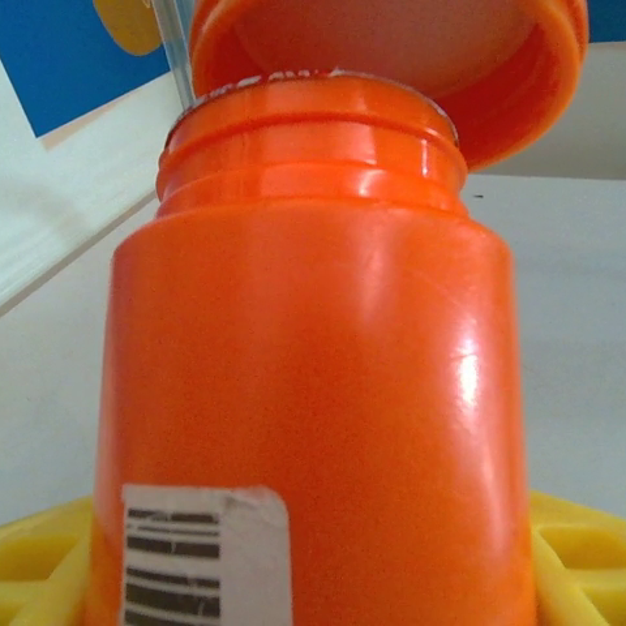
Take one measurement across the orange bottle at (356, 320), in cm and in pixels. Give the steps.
Physical span ≈ 4.9 cm
Opposite edges: (111, 301), (517, 334)
Span in pixels = √((517 - 111)² + (334 - 301)²) = 407 px
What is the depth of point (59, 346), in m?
0.46
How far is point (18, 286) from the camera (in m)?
0.55
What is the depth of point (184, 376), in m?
0.05
